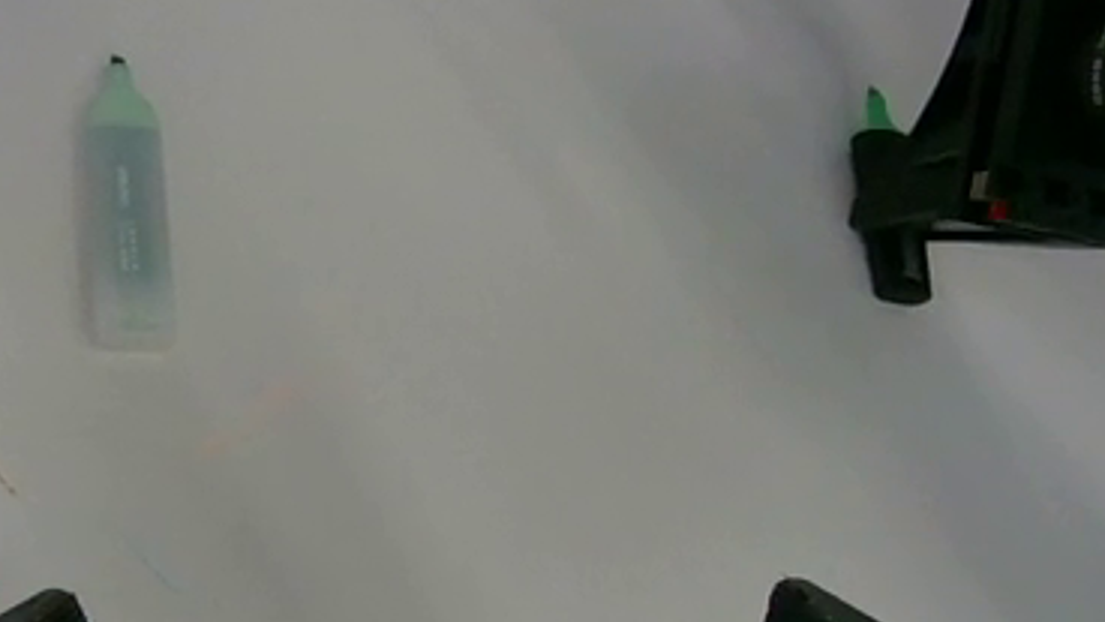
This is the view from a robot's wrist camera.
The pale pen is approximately 3 cm in width.
